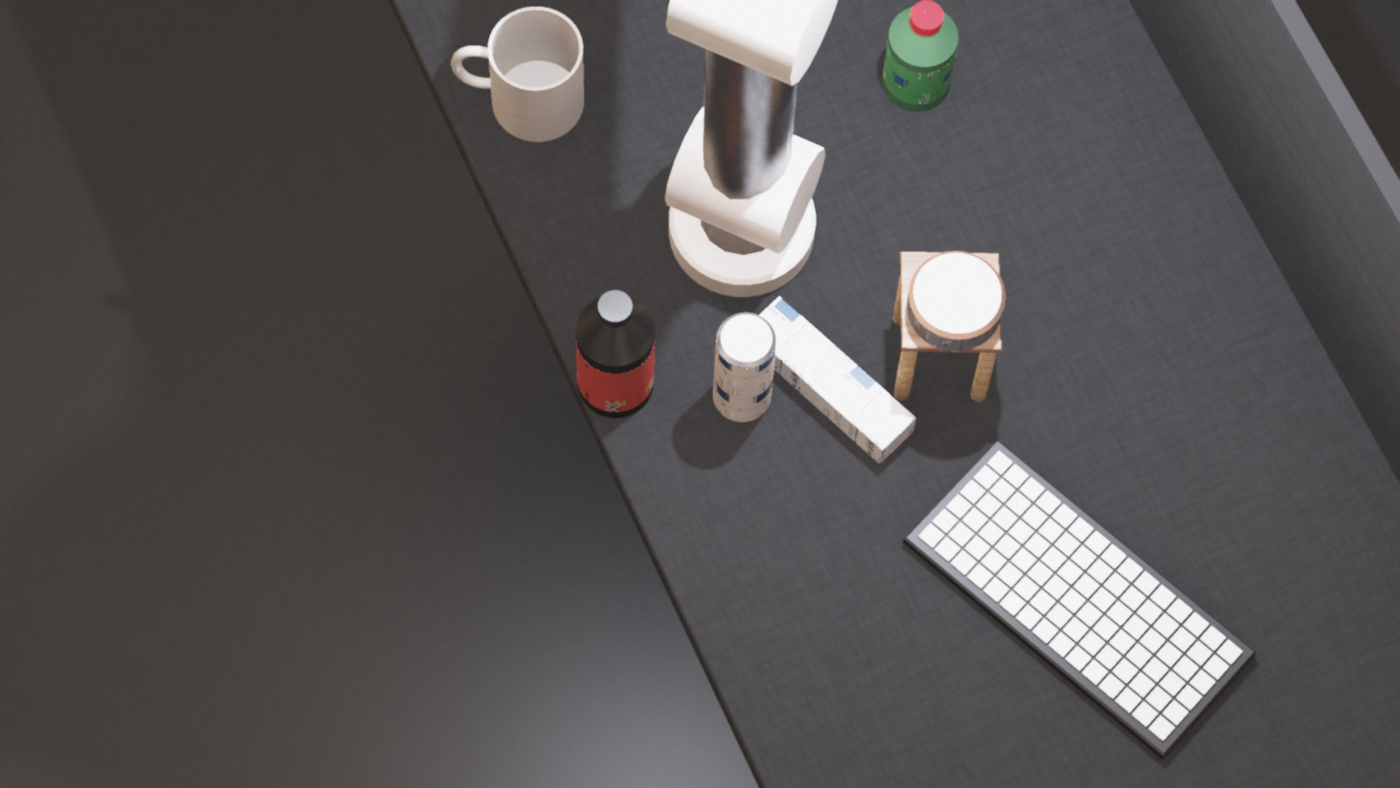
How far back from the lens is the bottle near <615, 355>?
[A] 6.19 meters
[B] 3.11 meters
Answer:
[B] 3.11 meters
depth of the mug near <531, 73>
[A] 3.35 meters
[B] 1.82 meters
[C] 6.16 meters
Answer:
[A] 3.35 meters
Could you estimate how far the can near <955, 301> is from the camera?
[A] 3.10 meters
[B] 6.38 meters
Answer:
[A] 3.10 meters
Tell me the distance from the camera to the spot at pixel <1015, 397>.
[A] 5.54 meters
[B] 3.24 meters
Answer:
[B] 3.24 meters
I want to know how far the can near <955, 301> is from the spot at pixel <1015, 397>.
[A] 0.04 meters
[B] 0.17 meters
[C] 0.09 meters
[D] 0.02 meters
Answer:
[B] 0.17 meters
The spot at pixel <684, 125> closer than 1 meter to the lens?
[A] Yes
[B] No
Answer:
[B] No
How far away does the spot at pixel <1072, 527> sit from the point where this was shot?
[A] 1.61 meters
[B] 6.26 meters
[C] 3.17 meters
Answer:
[C] 3.17 meters
